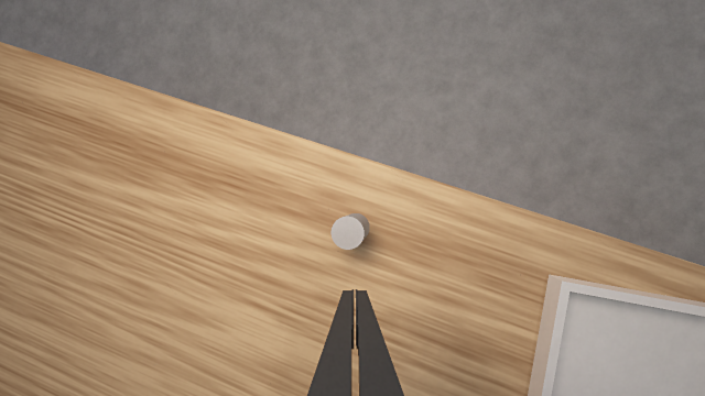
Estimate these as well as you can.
<question>My fingers need to get to the spot at pixel (x=88, y=166). Left or right, up or down, forward or back, by how much each?</question>
<answer>27.9 cm left, 4.2 cm up and 19.3 cm forward in the gripper frame.</answer>
<question>how far left or right do the fingers have to go to be in line with the cylinder</question>
<answer>0.3 cm left, more or less.</answer>
<question>Tell me whether the cylinder is above or below the gripper axis in the wrist view, and how far.</question>
<answer>Jog 0.4 cm up.</answer>
<question>You're looking through the wrist camera. How would you move to aim straight at the spot at pixel (x=195, y=128)?</question>
<answer>About 15.8 cm left and 8.1 cm up.</answer>
<question>Sideways, where's the spot at pixel (x=533, y=370) compared to the fingertips?</question>
<answer>Best guess: 15.3 cm right.</answer>
<question>up or down in the picture so the gripper points at the spot at pixel (x=533, y=370)</question>
<answer>I'd say down.</answer>
